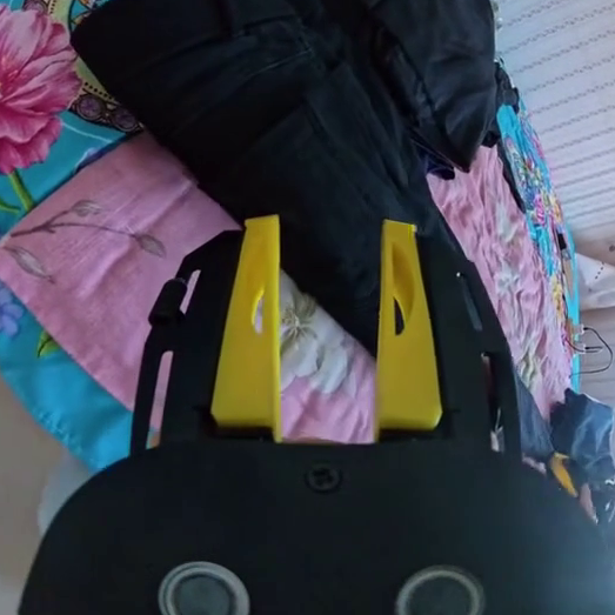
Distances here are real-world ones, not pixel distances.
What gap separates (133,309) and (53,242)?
0.245 feet

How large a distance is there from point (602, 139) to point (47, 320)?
10.075ft

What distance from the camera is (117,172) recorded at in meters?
0.212

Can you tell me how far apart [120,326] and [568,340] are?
2.132 meters

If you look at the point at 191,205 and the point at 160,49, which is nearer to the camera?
the point at 160,49

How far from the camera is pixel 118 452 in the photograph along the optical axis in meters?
0.273

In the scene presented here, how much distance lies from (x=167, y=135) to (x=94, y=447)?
10.77 inches

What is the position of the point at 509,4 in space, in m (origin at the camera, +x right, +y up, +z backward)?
(1.365, 1.932, -1.286)

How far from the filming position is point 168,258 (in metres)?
0.241

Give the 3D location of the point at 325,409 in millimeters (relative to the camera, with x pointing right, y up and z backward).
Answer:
(17, -105, -339)

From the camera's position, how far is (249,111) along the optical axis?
0.221 metres

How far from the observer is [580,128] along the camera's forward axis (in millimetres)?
1701

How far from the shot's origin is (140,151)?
222 mm

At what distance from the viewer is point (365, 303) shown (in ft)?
1.062

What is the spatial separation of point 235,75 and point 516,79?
258.5cm

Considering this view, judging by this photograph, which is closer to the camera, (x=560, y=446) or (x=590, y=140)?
(x=560, y=446)

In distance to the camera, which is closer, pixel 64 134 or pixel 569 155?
pixel 64 134

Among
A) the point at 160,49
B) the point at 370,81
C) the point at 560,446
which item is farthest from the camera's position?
the point at 560,446

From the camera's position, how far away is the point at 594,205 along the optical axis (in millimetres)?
2086

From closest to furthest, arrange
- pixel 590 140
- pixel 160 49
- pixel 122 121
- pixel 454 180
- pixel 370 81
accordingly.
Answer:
pixel 160 49 < pixel 122 121 < pixel 370 81 < pixel 454 180 < pixel 590 140

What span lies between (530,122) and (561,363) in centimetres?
175.6

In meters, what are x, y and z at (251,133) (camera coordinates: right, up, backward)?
(-0.046, 0.130, -0.228)

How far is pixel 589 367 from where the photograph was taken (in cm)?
234.7
